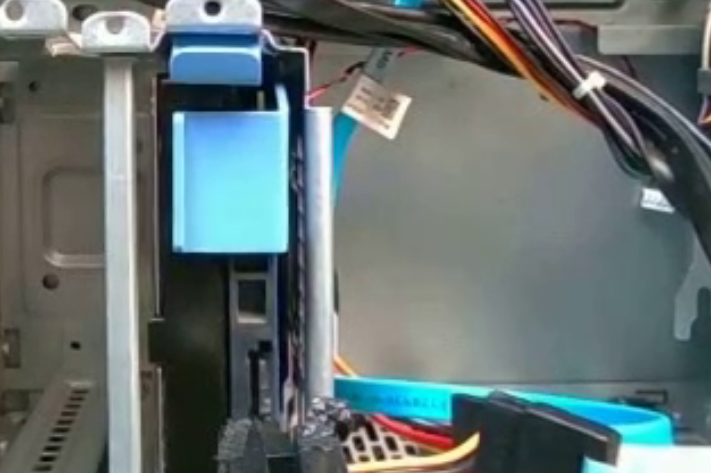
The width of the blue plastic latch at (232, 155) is 0.021 m.
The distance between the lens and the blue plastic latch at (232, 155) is 0.164 m.
